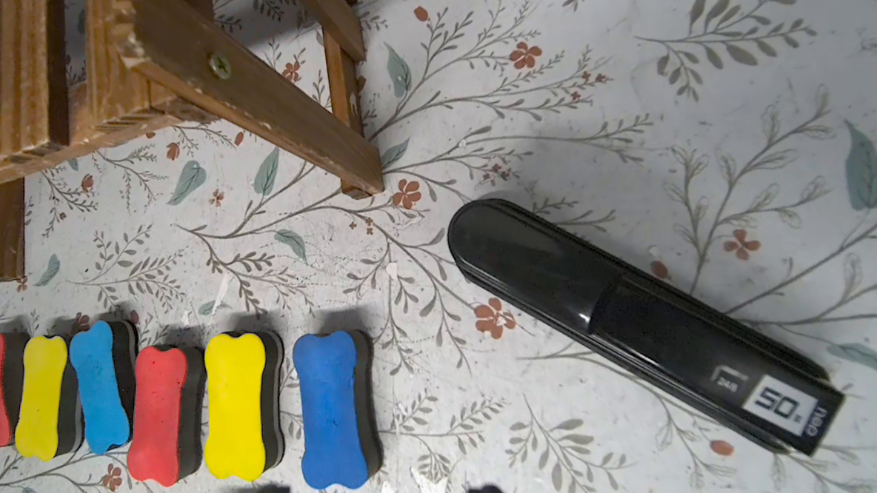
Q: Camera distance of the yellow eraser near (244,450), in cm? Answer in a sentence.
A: Looking through the camera, the yellow eraser near (244,450) is about 26.5 cm away.
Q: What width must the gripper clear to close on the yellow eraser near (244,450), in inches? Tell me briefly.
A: In reality, the yellow eraser near (244,450) is 1.5 in wide.
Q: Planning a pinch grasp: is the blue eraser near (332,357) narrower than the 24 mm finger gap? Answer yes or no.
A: No.
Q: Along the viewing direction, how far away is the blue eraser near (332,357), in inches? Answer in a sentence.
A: Measured from the camera, the blue eraser near (332,357) is 9.9 in away.
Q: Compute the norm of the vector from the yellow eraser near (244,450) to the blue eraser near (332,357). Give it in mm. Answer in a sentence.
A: The vector from the yellow eraser near (244,450) to the blue eraser near (332,357) has a length of 70 mm.
